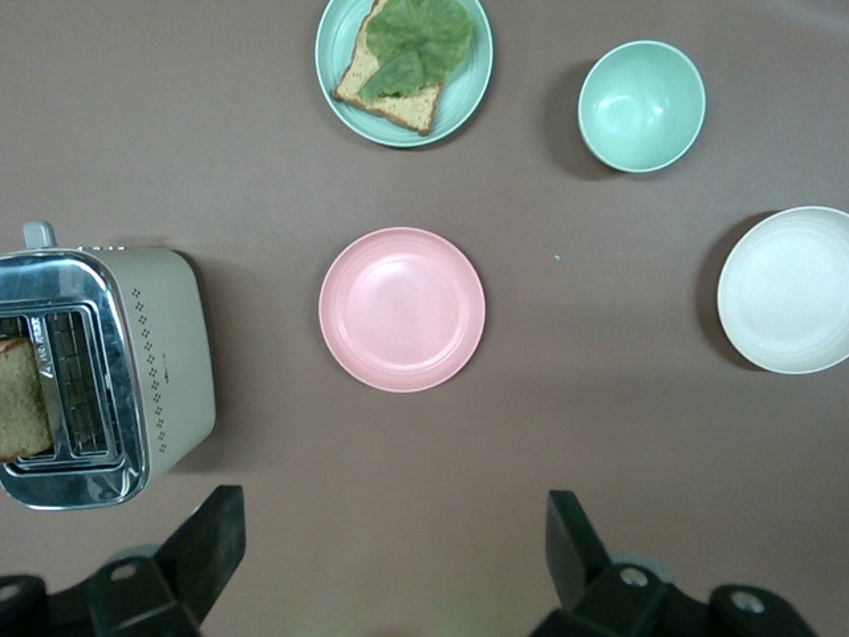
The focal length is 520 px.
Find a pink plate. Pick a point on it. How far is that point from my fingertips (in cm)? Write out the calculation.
Where the fingertips would meet: pixel (396, 518), depth ~ 16.4 cm
Pink plate: pixel (402, 309), depth ~ 63.1 cm
Ahead = object depth - fingertip depth = 63.1 - 16.4 = 46.7 cm
Right of the fingertips ~ -2.2 cm
Down from the fingertips ~ -8.0 cm
Straight-line distance = sqrt(ahead**2 + right**2 + down**2) = sqrt(46.7**2 + (-2.2)**2 + (-8.0)**2) = 47.4 cm
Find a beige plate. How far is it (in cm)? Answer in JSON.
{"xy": [789, 288], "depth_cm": 60.0}
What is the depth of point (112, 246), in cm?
62.9
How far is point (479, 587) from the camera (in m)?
0.68
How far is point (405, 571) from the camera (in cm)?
68.1
